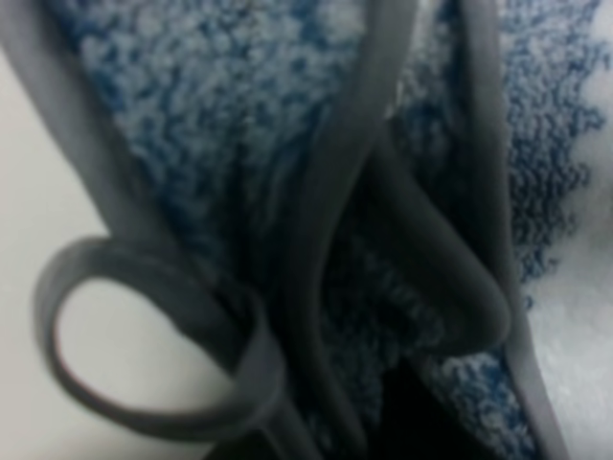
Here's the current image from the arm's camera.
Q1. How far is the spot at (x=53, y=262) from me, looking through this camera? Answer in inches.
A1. about 3.9 in

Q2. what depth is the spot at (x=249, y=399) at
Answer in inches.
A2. about 3.7 in

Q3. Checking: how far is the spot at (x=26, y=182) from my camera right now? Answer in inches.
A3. about 3.7 in

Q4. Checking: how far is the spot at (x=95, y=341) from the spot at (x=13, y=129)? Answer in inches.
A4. about 1.5 in

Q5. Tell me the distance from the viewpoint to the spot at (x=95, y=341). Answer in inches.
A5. about 4.1 in

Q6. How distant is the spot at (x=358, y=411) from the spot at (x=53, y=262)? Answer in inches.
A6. about 2.3 in

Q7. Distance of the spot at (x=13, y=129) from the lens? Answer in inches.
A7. about 3.6 in

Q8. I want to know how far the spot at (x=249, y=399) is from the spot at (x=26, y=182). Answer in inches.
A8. about 2.0 in

